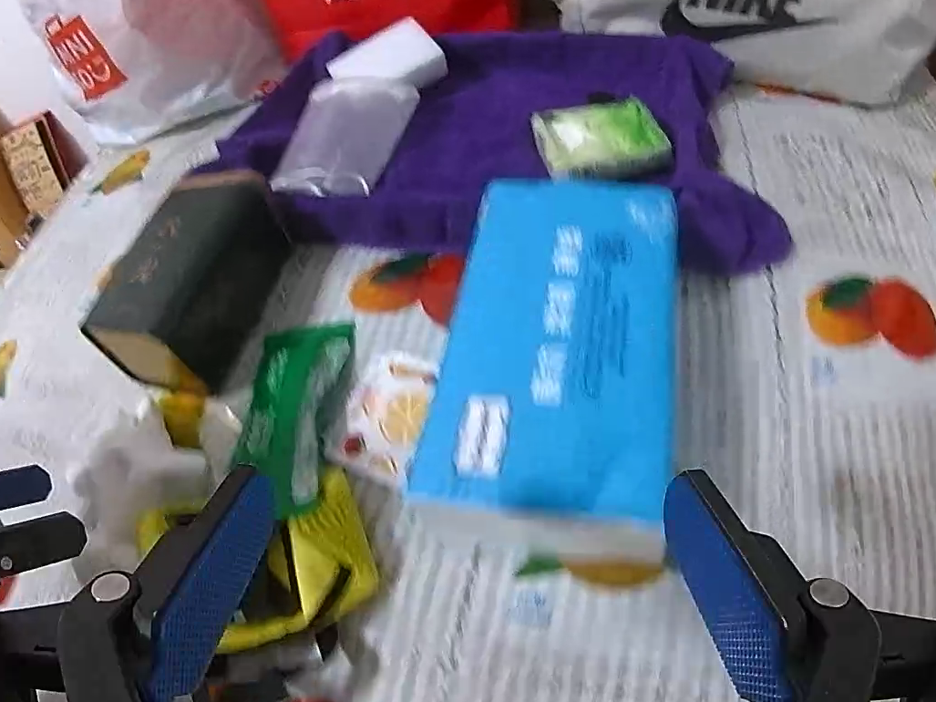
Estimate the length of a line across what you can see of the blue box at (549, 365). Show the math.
Actual span ≈ 8.4 cm
Edges: (440, 359), (675, 373)
Span in the image = √((675 - 440)² + (373 - 359)²) = 235 px
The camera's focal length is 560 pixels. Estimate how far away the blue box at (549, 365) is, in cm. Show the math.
Distance from the camera = focal length · actual span / span in the image = 560 · 8.4 / 235 = 20.0 cm
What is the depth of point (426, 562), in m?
0.21
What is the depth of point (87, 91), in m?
0.44
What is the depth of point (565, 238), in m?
0.22
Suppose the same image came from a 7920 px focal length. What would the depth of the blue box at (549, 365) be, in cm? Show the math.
Distance from the camera = focal length · actual span / span in the image = 7920 · 8.4 / 235 = 283.1 cm
